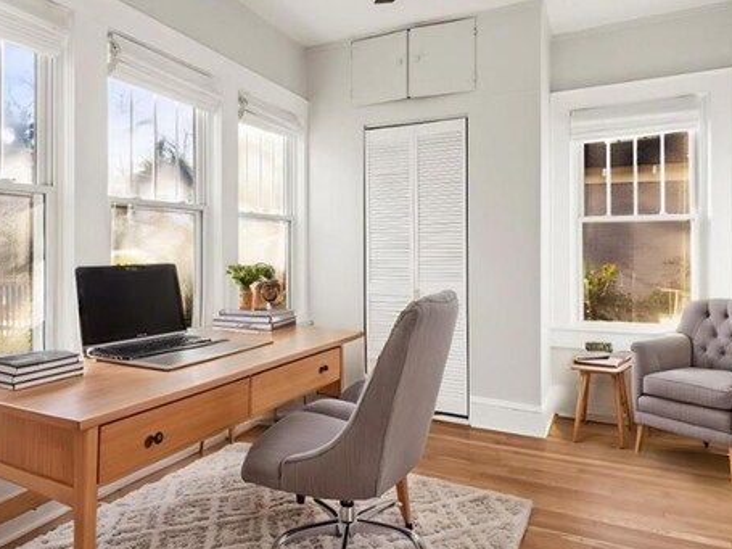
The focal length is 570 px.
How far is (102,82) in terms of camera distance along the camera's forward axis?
99.6 inches

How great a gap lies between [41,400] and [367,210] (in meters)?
3.00

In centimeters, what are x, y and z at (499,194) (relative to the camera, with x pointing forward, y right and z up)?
(380, 86, 53)

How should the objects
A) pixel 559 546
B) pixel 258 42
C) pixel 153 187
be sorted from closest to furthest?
pixel 559 546
pixel 153 187
pixel 258 42

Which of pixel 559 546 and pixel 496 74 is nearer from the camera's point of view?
pixel 559 546

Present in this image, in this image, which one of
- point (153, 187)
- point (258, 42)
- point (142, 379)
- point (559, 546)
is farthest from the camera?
point (258, 42)

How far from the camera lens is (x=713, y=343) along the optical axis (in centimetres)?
362

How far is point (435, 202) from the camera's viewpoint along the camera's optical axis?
3995 mm

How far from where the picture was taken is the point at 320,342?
2504 mm

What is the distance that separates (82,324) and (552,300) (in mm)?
3255

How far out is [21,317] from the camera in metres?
2.33

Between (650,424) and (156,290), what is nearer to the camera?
(156,290)

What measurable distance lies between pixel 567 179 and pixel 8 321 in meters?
3.61

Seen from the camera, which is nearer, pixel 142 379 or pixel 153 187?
pixel 142 379

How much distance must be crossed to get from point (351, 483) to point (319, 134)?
124 inches

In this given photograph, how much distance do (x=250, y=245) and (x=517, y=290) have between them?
180cm

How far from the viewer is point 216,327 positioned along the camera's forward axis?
2899mm

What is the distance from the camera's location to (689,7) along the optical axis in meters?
3.80

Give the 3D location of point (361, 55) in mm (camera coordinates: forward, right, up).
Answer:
(4137, -43, 1602)

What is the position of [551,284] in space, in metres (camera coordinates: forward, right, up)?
(4.23, 1.32, -0.07)

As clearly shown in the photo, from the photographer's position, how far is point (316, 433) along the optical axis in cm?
208

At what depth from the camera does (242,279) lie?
305cm

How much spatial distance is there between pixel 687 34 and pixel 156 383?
13.0ft
